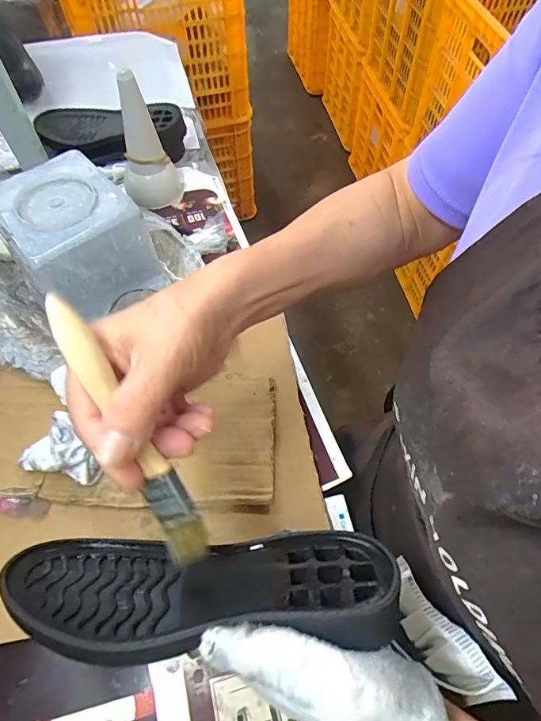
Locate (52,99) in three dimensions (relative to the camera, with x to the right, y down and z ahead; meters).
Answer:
(-0.355, -0.426, 0.742)

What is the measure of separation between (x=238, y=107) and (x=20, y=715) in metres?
1.35

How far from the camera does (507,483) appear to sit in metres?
0.16

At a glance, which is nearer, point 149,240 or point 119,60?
point 149,240

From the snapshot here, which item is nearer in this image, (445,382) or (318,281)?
(445,382)

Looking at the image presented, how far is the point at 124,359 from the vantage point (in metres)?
0.23

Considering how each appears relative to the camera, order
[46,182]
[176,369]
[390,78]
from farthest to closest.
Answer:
[390,78] → [46,182] → [176,369]

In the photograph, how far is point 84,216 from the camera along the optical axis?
36.1 centimetres

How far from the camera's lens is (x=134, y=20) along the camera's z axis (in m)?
1.08

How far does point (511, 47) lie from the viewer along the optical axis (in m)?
0.24

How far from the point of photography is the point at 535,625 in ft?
0.57

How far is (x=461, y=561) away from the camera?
204 millimetres

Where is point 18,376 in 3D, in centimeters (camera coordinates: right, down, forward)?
(-23.7, 1.5, 43.1)

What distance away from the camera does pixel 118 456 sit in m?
0.20

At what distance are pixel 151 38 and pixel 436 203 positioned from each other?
2.360 ft

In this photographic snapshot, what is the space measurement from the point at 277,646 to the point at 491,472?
112 millimetres

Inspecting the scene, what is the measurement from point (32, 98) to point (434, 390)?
783 millimetres

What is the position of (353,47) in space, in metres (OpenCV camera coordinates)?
(0.287, -1.080, 1.548)

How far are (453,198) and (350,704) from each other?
0.964ft

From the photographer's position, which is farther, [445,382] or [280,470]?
[280,470]

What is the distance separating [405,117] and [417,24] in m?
0.22

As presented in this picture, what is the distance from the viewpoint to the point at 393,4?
1214 millimetres

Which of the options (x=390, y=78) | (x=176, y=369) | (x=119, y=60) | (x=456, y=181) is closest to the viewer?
(x=176, y=369)
